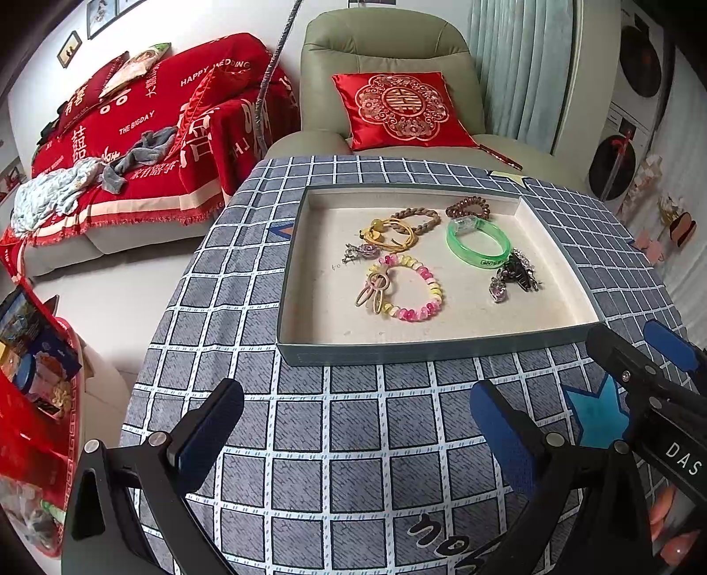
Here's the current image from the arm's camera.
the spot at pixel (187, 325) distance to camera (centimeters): 22.8
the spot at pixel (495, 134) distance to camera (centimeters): 97.4
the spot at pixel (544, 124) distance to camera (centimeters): 70.3
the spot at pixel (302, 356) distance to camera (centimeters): 18.8
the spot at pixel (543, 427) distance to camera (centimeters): 16.3
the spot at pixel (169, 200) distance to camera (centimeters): 76.3
